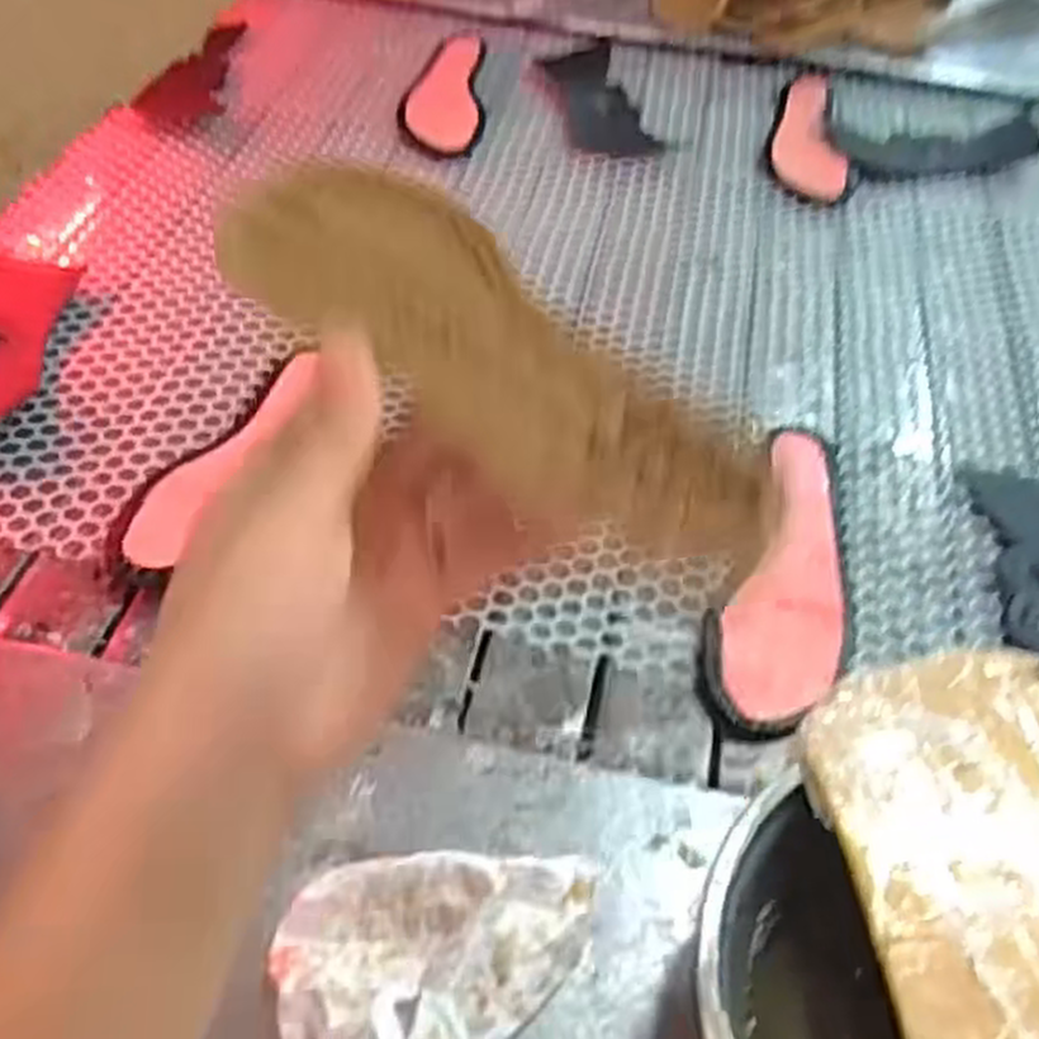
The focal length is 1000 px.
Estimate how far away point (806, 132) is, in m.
0.924
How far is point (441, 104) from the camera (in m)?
0.949
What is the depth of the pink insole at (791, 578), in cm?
58.8
